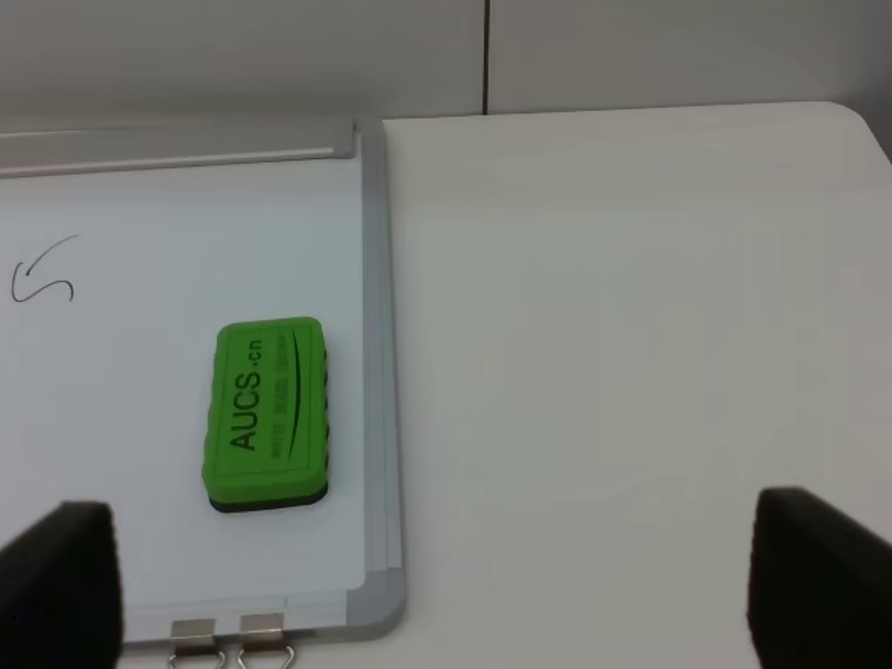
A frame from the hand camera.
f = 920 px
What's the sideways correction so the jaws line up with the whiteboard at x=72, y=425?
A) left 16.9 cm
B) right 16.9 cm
A) left 16.9 cm

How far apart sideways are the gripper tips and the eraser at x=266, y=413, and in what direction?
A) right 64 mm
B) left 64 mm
B) left 64 mm

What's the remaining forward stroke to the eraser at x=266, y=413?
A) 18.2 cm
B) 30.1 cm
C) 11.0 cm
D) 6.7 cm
B) 30.1 cm

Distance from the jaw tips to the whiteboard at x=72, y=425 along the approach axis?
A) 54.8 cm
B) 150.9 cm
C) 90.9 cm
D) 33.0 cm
D) 33.0 cm

